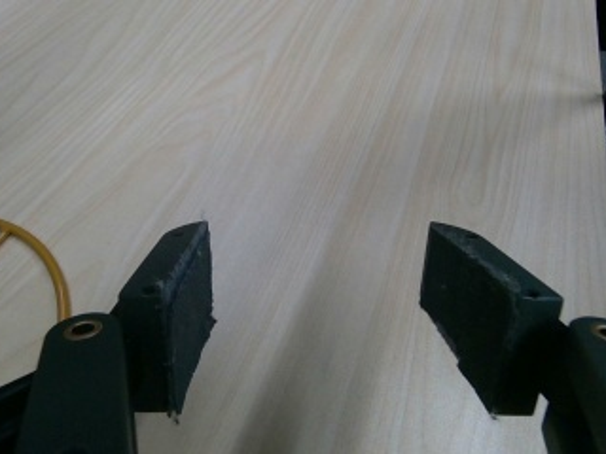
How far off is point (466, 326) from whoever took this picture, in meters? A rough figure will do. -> Maybe 0.09 meters.
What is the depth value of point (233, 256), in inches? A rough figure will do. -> I'd say 8 inches.
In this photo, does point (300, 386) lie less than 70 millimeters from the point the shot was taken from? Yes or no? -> No.
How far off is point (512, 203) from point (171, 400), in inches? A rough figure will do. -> Estimated: 8 inches.
